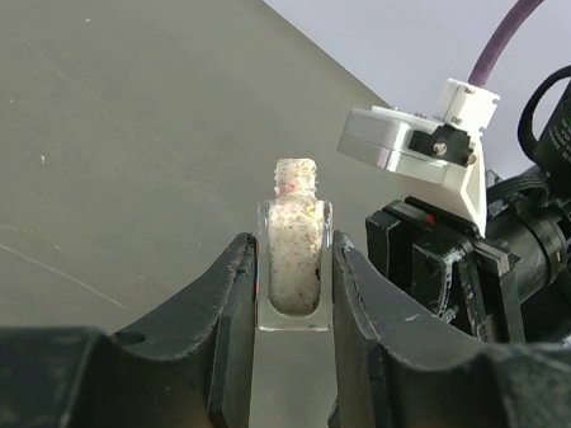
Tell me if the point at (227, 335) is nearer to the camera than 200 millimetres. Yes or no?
yes
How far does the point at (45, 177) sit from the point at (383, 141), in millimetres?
233 millimetres
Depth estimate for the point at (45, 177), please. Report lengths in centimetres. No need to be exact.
33 centimetres
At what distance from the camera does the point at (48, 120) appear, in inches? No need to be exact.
14 inches
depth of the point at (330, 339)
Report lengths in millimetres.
379 millimetres
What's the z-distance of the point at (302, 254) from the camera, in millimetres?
128 millimetres
